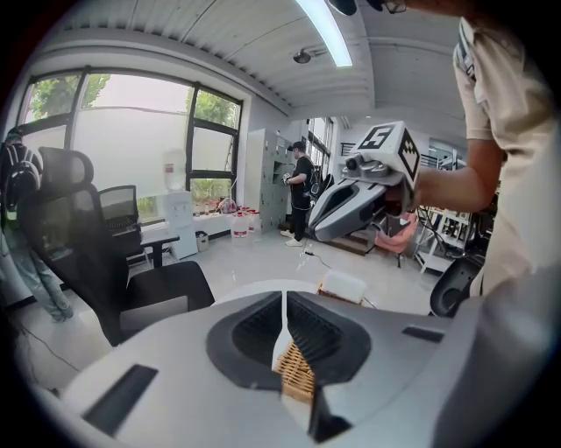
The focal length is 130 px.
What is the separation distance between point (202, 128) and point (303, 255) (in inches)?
111.26

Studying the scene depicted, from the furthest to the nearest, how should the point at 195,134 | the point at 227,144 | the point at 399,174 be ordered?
the point at 227,144
the point at 195,134
the point at 399,174

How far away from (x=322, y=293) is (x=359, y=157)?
330 mm

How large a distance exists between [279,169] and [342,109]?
1979 millimetres

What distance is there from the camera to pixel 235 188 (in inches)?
105.79

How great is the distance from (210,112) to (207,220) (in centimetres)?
200.8

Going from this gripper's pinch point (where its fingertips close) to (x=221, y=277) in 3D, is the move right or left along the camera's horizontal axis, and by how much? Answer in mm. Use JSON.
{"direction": "left", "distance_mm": 739}

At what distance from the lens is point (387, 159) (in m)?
0.124

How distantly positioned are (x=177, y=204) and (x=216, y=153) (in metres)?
1.402

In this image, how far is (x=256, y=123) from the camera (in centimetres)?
229.2

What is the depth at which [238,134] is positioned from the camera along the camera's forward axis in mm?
2330

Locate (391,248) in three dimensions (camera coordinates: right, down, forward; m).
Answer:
(1.938, 0.418, 1.940)

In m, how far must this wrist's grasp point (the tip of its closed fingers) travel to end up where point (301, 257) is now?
2.011

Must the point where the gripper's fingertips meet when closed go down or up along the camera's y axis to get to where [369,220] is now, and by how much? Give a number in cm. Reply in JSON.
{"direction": "up", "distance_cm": 6.0}

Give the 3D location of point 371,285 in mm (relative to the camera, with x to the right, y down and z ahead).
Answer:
(1195, 816, 1492)

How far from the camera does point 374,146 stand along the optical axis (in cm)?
14.1

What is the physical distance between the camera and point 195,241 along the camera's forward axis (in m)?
1.657

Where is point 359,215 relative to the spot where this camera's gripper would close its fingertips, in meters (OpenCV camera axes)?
(0.079, -0.065, 0.027)

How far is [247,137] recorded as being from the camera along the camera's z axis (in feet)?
7.333

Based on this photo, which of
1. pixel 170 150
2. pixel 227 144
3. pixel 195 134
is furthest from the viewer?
pixel 227 144

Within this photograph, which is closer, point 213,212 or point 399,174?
point 399,174

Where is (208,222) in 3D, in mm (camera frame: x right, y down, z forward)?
(-1275, -51, 2067)

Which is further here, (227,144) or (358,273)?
(227,144)

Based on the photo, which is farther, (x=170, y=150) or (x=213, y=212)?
(x=213, y=212)

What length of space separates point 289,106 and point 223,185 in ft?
8.766

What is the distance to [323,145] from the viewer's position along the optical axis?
211.91 inches

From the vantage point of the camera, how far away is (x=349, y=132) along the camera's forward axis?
20.220ft
